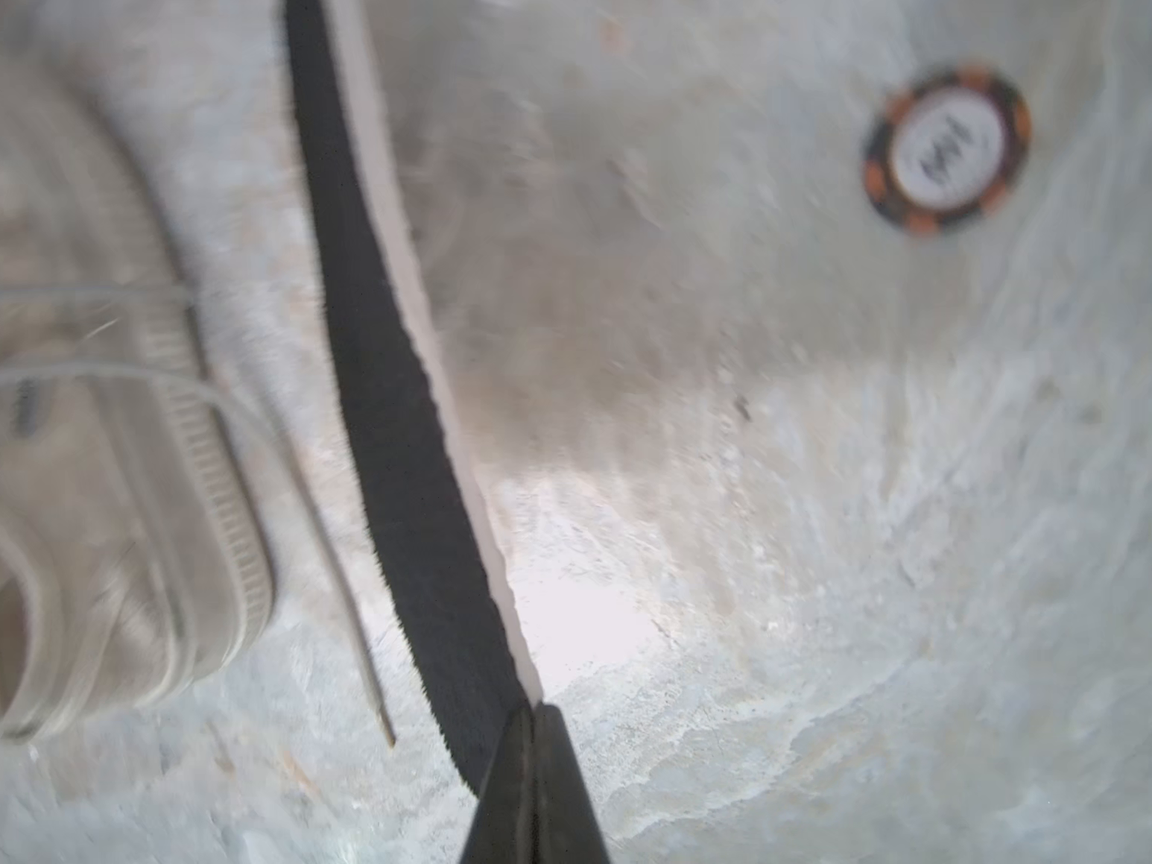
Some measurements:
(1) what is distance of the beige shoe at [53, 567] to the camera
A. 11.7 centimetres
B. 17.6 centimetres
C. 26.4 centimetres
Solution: B
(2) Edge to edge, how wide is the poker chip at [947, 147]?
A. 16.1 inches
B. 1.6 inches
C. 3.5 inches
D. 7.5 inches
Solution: B
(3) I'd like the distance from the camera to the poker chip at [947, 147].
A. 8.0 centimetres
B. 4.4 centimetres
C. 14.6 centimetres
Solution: C
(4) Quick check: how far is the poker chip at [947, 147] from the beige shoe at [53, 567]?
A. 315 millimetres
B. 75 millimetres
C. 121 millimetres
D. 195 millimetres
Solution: A
